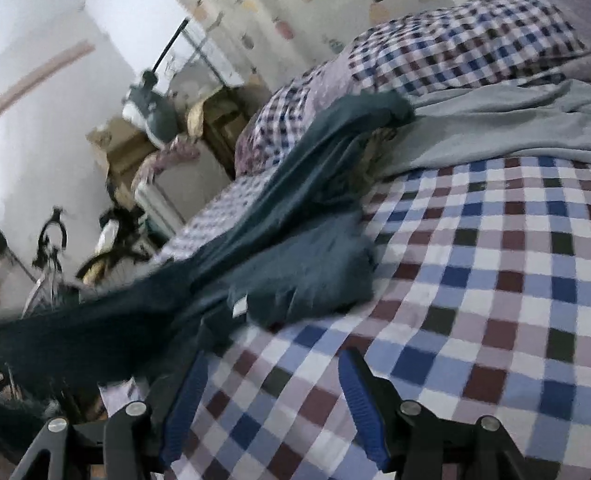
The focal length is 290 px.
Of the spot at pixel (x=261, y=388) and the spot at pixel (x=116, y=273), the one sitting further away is the spot at pixel (x=116, y=273).
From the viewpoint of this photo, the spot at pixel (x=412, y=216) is 32.0 cm away.
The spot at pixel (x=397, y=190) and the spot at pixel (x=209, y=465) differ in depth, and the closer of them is the spot at pixel (x=209, y=465).
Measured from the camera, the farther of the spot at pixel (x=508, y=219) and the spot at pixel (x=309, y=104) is the spot at pixel (x=309, y=104).
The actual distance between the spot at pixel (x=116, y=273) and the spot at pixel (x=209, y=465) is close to 156.4 cm.
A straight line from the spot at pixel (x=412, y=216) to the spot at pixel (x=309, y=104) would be 64.8 cm long.
